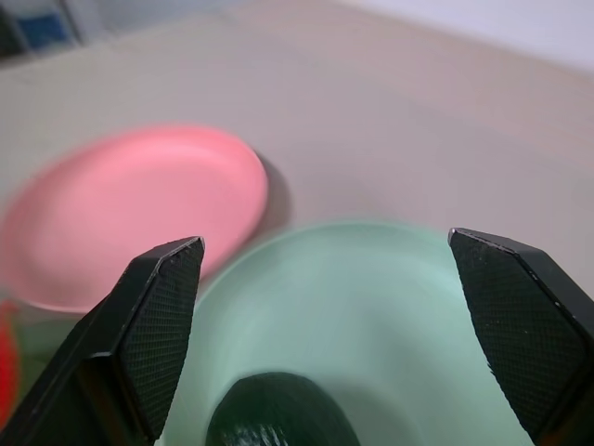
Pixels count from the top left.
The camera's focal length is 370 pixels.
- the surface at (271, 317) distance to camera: 0.21 m.
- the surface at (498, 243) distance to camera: 0.08 m.
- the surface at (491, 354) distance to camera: 0.08 m.
